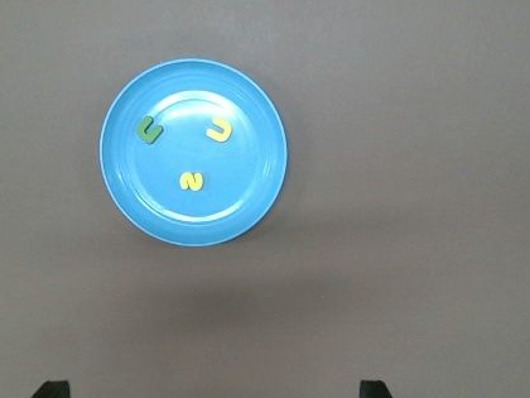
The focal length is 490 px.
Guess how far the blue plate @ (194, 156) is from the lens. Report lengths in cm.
53.2 cm

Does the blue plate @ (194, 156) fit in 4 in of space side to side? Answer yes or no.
No

